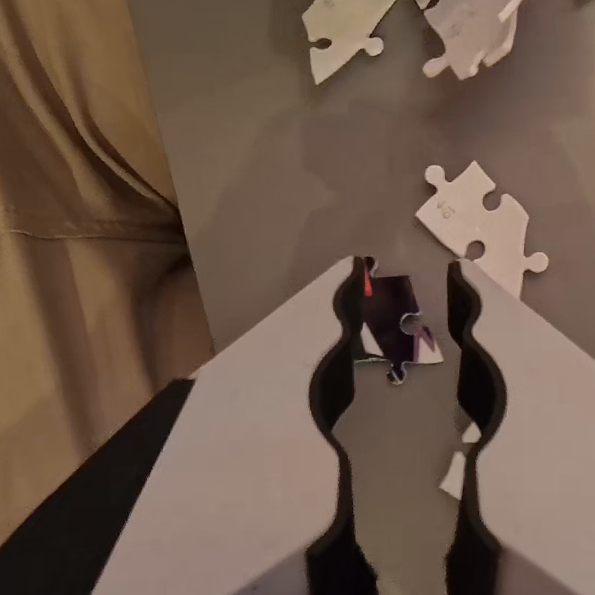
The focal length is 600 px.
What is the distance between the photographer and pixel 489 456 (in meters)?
0.077

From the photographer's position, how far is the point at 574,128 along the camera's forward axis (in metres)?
0.158

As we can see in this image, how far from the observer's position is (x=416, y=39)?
182mm

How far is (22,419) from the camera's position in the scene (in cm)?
23.0

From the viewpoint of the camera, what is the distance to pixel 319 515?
0.239 feet

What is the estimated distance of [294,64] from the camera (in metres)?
0.202

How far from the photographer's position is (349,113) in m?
0.191

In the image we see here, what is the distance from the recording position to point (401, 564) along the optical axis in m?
0.173
